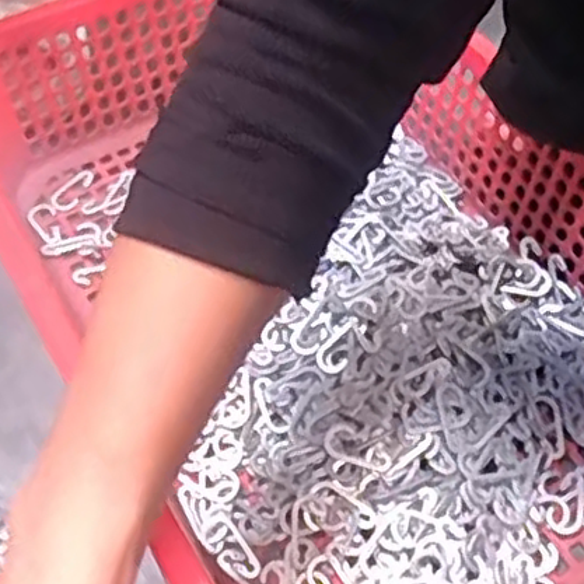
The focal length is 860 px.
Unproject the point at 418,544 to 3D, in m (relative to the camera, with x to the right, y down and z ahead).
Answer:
(0.061, 0.121, 0.406)

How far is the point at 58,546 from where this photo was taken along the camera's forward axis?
0.27m

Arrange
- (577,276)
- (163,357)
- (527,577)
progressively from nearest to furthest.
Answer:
(163,357), (527,577), (577,276)

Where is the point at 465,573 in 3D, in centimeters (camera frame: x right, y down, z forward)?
(8.2, 13.3, 40.0)

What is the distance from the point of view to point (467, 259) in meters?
0.52

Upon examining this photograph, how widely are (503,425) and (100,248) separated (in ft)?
0.89

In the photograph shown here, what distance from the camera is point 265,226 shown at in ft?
0.90

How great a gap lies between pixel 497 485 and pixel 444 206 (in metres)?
0.20

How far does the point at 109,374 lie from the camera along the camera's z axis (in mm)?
278

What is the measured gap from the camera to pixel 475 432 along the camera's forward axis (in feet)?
1.45

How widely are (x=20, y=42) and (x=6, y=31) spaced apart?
0.038 ft

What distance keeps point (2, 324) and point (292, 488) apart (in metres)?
0.20

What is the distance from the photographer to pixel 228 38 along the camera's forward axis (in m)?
0.27

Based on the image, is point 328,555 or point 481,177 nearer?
point 328,555

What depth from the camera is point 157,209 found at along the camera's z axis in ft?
0.95

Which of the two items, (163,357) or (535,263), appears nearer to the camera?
(163,357)

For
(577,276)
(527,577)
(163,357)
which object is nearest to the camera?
(163,357)

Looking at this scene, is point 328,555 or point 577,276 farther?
point 577,276

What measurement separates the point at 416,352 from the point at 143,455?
0.23m

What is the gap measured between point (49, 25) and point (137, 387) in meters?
0.34

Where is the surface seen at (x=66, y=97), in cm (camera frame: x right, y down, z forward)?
(-14.9, -12.9, 57.8)

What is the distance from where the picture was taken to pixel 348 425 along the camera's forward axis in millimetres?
446

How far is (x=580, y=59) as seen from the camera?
1.414ft
